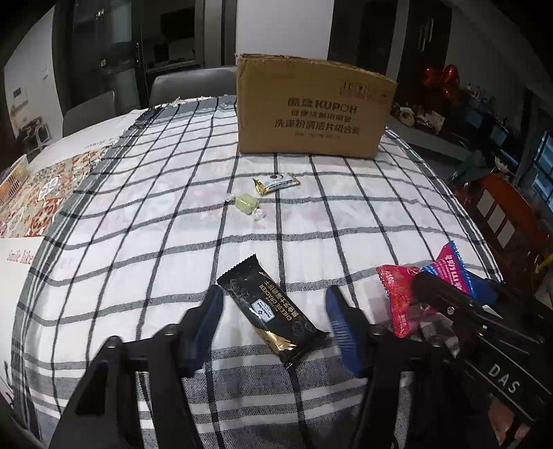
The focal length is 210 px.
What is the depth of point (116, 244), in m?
0.191
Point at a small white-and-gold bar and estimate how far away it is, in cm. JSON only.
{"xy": [276, 180], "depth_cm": 25.4}
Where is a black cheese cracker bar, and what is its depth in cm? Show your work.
Pixel: (271, 308)
Opposite edges: (252, 325), (287, 295)
Size in the image = √((287 − 252)² + (325 − 295)²) = 46 px
True size ≈ 3.5 cm
Distance = focal length × true size ÷ size in the image = 210 × 3.5 ÷ 46 = 16.0 cm
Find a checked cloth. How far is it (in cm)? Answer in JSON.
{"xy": [144, 242], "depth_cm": 19.5}
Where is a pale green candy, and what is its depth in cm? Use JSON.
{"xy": [246, 204], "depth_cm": 22.4}
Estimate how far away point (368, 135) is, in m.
0.292
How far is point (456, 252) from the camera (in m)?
0.120
